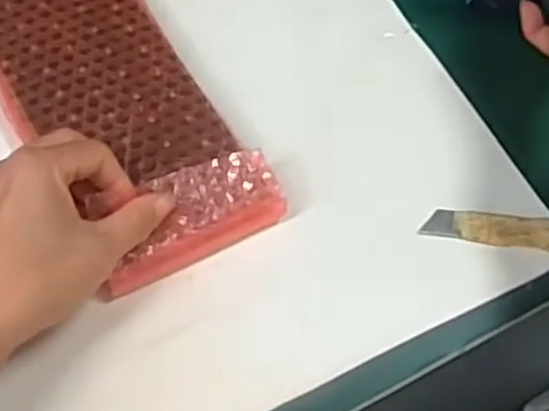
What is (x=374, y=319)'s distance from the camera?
0.41 metres

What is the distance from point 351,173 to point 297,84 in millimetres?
70

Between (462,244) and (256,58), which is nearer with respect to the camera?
(462,244)

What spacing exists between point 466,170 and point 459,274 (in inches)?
2.77

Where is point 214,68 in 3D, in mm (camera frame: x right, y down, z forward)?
(-37, -85, 461)

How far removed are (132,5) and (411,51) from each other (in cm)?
18.4

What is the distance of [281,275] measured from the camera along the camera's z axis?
16.11 inches

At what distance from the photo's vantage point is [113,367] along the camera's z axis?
377 mm

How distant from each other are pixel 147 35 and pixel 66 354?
0.20 m

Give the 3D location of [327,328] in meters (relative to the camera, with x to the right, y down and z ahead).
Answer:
(0.028, 0.066, 0.399)

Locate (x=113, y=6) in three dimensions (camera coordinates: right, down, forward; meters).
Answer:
(-0.100, -0.124, 0.462)

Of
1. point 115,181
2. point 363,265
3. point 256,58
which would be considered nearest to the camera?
point 115,181

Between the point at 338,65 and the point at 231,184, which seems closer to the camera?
the point at 231,184

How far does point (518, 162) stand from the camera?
18.24 inches

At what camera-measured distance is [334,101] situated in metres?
0.47

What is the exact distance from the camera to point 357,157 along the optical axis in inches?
17.72

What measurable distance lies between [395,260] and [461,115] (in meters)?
0.11

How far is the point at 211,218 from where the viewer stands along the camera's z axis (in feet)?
1.31

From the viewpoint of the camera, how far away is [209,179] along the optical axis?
400mm

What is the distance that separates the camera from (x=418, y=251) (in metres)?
0.42

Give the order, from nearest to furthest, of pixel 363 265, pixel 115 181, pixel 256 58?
pixel 115 181, pixel 363 265, pixel 256 58

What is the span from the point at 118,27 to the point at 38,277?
0.19 metres

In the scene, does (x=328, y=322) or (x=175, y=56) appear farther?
(x=175, y=56)
